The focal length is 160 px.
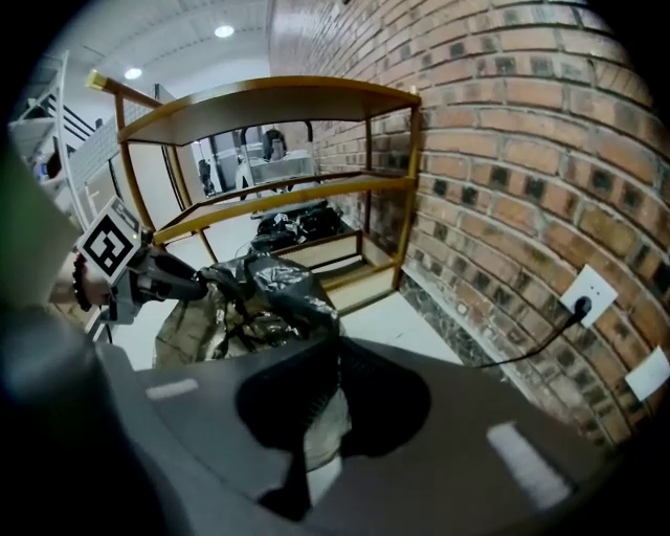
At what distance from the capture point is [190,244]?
4.319 ft

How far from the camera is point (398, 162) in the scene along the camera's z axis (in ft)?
1.526

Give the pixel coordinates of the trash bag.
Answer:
(262, 293)

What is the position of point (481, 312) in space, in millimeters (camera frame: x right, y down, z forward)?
(384, 135, 325)

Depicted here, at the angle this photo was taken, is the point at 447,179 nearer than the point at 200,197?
Yes

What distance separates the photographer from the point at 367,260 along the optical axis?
77.2cm

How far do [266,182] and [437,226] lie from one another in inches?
46.80

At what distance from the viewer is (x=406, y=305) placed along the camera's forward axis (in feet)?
1.974

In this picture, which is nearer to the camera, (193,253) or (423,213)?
(423,213)

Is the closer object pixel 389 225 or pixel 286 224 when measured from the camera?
pixel 389 225

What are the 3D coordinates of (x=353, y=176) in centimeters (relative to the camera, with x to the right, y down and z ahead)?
(6.3, -33.8, 57.7)

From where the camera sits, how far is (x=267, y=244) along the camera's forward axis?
32.49 inches

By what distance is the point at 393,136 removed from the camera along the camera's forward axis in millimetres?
438

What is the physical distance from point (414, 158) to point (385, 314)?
53.0 centimetres

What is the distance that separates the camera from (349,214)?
3.160ft

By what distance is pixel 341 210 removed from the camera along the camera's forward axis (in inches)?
41.97

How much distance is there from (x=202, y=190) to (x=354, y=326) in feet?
9.192

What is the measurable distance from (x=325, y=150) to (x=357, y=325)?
116.3cm
